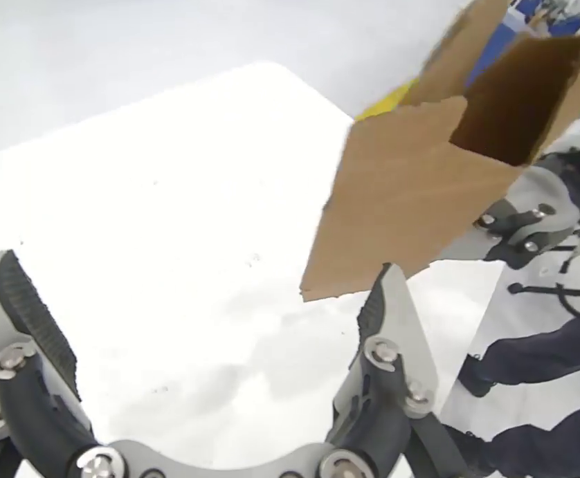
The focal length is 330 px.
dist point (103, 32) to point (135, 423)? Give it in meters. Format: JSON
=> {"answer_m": 2.068}
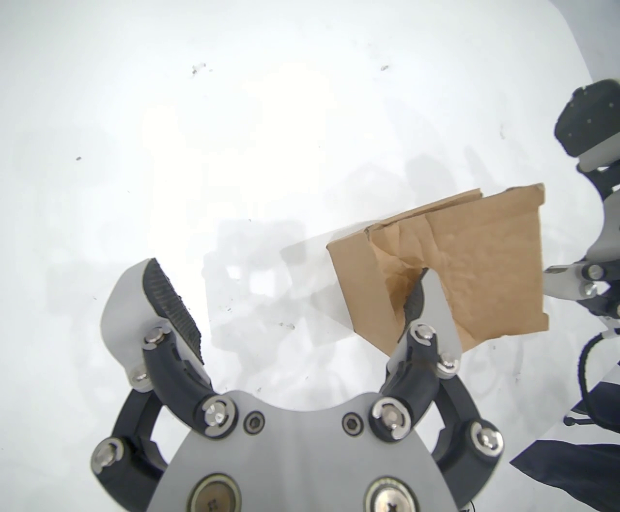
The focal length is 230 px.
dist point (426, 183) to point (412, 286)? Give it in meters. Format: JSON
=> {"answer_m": 0.147}
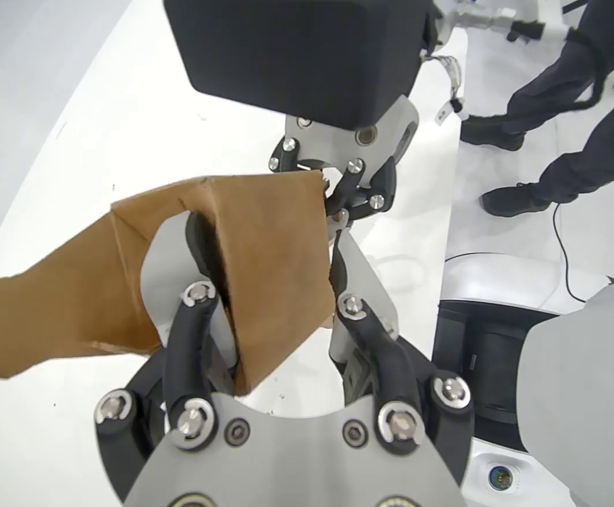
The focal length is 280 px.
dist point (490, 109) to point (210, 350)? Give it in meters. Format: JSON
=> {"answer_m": 1.530}
